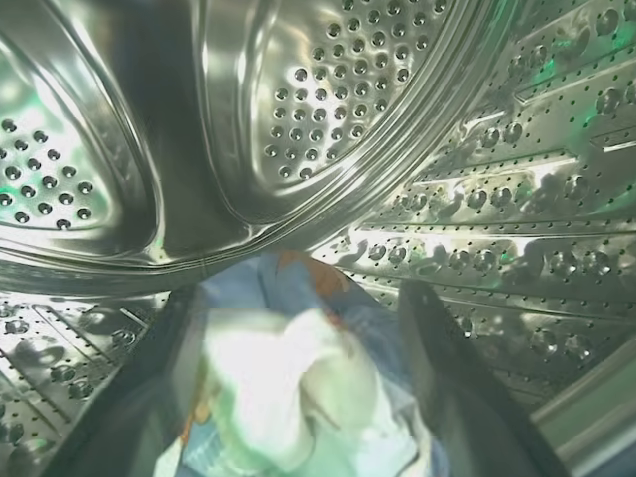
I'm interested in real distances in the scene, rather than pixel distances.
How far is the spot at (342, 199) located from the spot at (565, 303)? Approximately 18.0 cm.
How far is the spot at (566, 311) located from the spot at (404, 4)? Approximately 20.9 cm.
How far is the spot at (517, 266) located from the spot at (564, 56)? Approximately 12.3 cm.
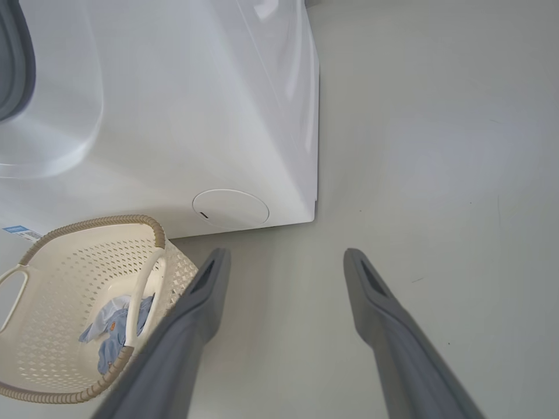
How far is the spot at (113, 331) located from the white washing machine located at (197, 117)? Approximately 32.7 cm.
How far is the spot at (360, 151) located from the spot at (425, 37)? Approximately 28.6 cm.
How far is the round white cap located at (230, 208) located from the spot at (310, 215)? Approximately 10.9 cm.
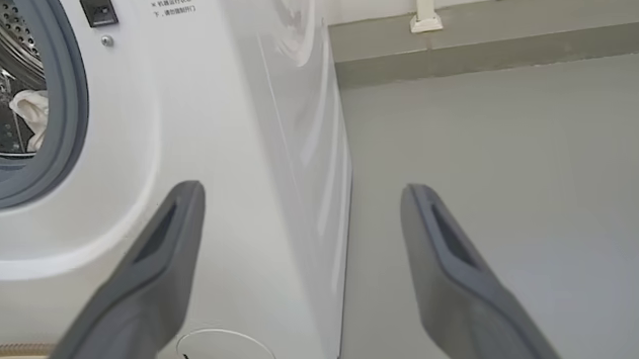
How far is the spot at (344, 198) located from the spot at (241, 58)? Approximately 41.5 cm.
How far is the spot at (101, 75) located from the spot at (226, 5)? Approximately 12.0 cm.
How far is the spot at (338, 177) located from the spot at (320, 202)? Approximately 14.4 cm.
